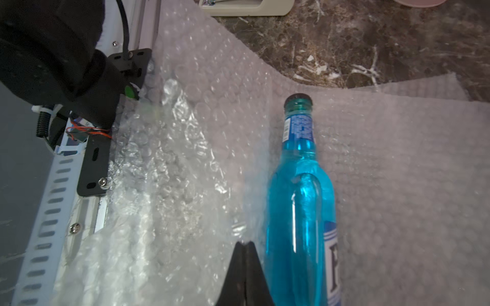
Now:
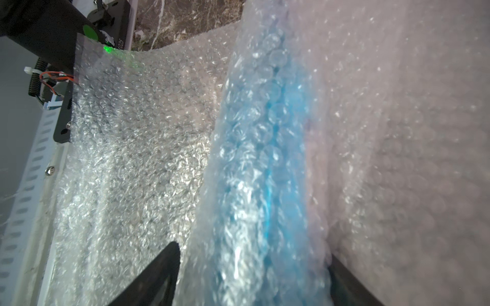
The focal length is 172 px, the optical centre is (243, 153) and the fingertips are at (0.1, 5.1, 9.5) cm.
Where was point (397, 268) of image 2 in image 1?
out of view
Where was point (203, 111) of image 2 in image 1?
[235, 176]
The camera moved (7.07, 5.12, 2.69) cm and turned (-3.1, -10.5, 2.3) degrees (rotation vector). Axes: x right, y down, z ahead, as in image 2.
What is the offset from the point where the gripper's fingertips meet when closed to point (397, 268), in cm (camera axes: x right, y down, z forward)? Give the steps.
Same point in image 1: out of view, so can't triangulate
Depth ≈ 9.3 cm
Right of the camera ≈ 8.4 cm
Down from the camera ≈ 5.9 cm
Offset = (right, down, depth) - fingertips = (8.4, 5.9, 9.3) - (0.1, 5.1, 9.5) = (8.3, 0.8, -0.2) cm
Between the fingers? no
